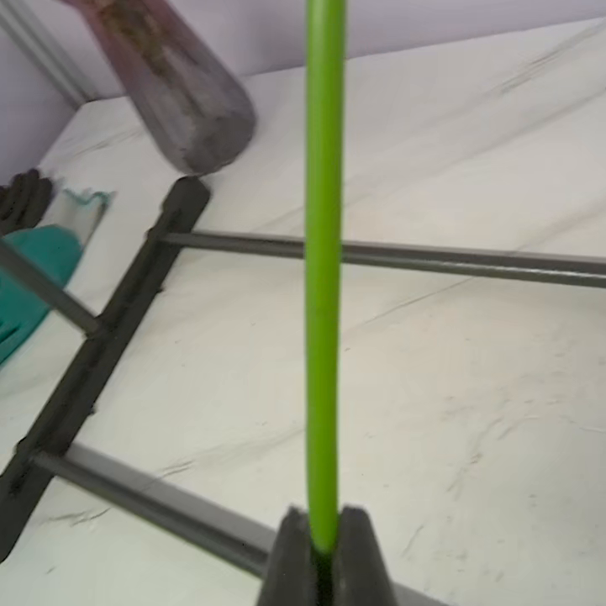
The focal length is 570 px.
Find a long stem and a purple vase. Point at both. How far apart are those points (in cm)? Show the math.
Long stem: pixel (321, 286), depth ≈ 6.9 cm
Purple vase: pixel (192, 103), depth ≈ 52.0 cm
Difference in the image plane ≈ 15.9 cm
Depth difference = 52.0 - 6.9 = 45.1 cm
Straight-line distance = √(difference in the image plane² + depth difference²) = √(15.9² + 45.1²) = 47.8 cm
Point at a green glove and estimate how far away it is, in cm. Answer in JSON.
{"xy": [13, 313], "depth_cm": 54.0}
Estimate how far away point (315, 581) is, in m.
0.08
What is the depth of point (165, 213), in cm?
51.0
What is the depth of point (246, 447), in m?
0.36
